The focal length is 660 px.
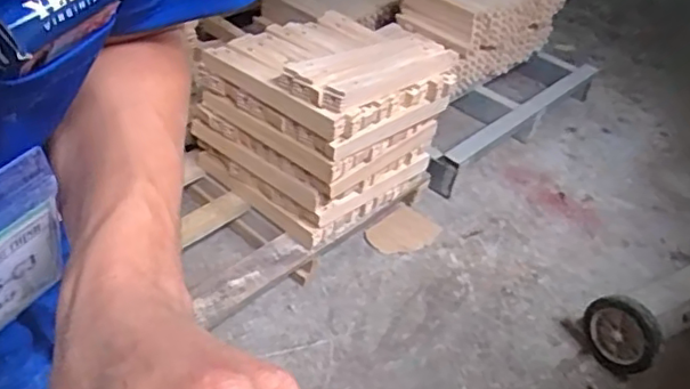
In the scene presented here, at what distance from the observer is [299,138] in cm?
147.9

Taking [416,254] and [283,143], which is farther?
[416,254]

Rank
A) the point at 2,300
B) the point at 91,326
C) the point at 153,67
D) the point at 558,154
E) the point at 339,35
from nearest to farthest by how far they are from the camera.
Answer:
the point at 91,326 → the point at 2,300 → the point at 153,67 → the point at 339,35 → the point at 558,154

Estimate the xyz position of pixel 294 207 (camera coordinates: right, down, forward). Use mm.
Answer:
(-119, 29, 1560)

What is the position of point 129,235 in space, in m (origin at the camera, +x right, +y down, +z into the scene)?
(-0.087, 0.017, 0.262)

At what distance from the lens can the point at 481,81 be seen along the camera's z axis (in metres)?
2.410

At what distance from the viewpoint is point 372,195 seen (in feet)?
5.589

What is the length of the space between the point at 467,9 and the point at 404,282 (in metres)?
1.103

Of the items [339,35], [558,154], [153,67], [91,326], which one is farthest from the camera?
[558,154]

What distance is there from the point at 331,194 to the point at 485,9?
1118mm

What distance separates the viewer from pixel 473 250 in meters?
1.826

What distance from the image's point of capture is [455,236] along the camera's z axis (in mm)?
1875

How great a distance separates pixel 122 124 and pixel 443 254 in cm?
155.2

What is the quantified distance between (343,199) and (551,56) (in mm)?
1571

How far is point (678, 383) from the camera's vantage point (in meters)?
1.650

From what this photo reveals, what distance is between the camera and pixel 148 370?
0.194m

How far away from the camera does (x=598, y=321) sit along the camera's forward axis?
1.596 m

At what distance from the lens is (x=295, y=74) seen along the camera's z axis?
4.696ft

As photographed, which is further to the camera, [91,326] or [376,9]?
[376,9]

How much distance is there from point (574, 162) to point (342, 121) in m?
1.182

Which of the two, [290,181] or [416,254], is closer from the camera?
[290,181]

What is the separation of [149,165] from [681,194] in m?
2.281

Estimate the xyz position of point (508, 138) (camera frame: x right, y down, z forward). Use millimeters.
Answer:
(565, -195, 2337)
